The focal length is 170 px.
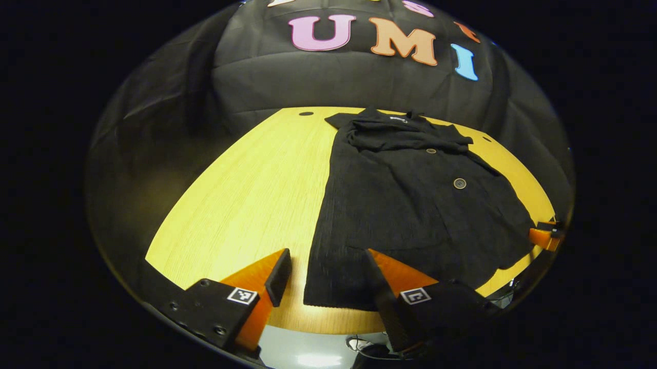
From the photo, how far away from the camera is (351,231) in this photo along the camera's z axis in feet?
0.51

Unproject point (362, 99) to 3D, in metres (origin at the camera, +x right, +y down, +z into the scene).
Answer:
(0.153, -0.445, 0.624)

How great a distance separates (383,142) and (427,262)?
24.9 cm

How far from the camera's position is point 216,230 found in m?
0.15

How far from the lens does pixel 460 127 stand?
0.57m

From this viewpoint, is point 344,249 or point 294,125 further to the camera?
point 294,125

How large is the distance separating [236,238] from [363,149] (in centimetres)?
25.1

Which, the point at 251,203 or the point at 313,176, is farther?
the point at 313,176

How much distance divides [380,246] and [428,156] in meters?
0.22

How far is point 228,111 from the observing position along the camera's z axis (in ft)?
2.15

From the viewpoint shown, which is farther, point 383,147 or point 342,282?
point 383,147

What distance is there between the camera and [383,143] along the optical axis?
0.29 metres

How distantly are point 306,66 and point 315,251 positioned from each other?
0.77 m

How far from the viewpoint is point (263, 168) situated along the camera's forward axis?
0.24m

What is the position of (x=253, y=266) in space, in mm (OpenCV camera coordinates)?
(-56, 68, 99)

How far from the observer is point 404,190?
0.20 metres

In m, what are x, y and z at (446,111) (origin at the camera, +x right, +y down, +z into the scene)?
(0.604, -0.435, 0.583)

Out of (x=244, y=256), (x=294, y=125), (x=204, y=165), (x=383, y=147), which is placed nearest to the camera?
(x=244, y=256)

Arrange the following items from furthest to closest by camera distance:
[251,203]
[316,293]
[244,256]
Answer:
[251,203]
[244,256]
[316,293]

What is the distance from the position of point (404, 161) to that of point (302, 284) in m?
0.25

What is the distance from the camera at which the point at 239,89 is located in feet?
1.89

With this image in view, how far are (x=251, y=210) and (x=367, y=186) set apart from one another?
14.8 cm

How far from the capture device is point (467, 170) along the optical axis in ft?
0.73
